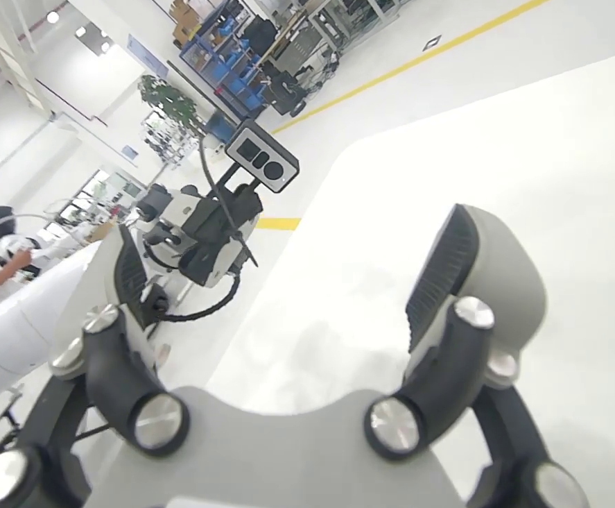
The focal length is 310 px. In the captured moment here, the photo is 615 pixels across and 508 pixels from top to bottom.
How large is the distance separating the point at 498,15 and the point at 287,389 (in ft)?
8.231

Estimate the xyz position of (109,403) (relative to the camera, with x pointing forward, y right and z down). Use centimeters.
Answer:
(6.6, -4.1, 3.0)

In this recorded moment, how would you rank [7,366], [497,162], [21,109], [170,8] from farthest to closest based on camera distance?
[21,109]
[170,8]
[497,162]
[7,366]

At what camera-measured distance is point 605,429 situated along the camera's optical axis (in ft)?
0.739

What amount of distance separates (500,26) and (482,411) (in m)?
2.456

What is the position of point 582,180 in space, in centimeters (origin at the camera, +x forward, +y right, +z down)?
(31.2, 25.9, -7.3)

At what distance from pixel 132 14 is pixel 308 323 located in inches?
217.49

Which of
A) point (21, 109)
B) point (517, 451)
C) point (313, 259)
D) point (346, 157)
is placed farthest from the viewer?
point (21, 109)

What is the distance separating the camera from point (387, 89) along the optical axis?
2325 millimetres

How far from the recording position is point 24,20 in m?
4.453

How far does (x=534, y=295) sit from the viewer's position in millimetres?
80

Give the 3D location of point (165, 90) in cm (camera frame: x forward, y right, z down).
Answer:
(476.8, -248.6, -284.6)

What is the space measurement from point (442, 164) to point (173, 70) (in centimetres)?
534.7

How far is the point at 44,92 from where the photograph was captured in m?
5.087

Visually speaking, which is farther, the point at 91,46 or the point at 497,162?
the point at 91,46

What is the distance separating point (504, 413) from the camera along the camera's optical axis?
78mm

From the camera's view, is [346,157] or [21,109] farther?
[21,109]

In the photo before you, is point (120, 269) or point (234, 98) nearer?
point (120, 269)

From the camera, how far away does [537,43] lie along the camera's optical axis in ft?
4.875

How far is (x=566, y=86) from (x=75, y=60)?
7.757 m

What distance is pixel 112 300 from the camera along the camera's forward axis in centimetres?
8.5

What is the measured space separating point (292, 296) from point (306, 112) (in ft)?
10.936

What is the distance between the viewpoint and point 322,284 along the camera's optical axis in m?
0.477
